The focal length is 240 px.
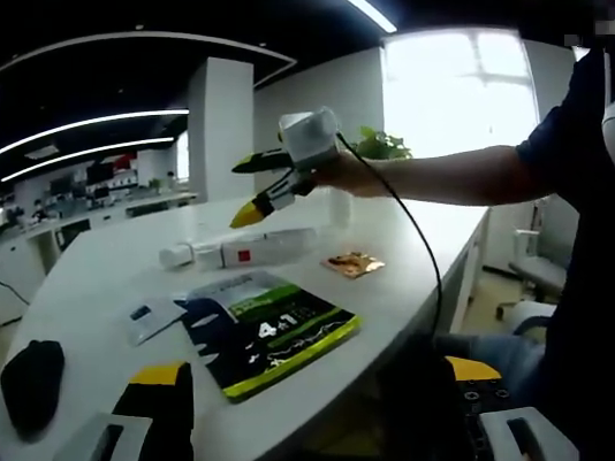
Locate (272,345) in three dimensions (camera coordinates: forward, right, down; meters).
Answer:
(0.157, -0.025, 0.080)

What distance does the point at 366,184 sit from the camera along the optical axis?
343mm

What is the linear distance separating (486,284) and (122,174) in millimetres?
6204

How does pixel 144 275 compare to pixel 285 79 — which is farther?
pixel 285 79

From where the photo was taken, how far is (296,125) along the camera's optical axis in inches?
11.30

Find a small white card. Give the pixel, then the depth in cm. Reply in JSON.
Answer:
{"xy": [150, 314], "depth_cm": 19.1}

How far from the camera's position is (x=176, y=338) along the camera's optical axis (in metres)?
0.163

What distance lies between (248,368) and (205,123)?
120.77 inches

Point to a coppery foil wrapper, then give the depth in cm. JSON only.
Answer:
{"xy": [354, 264], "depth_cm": 30.3}

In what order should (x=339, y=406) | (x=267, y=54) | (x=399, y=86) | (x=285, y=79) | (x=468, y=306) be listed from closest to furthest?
(x=339, y=406)
(x=468, y=306)
(x=399, y=86)
(x=267, y=54)
(x=285, y=79)

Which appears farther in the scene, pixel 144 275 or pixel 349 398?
pixel 144 275

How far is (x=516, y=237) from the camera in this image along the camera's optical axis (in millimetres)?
1145

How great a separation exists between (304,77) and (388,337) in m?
3.660

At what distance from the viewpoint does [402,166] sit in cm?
31.5

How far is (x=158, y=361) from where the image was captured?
0.133 m

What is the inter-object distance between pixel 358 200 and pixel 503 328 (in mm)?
1243

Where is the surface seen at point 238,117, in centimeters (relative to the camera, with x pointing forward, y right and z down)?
(286.7, -89.0, -148.7)

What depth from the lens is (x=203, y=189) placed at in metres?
2.829

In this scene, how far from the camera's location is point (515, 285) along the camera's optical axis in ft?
5.096
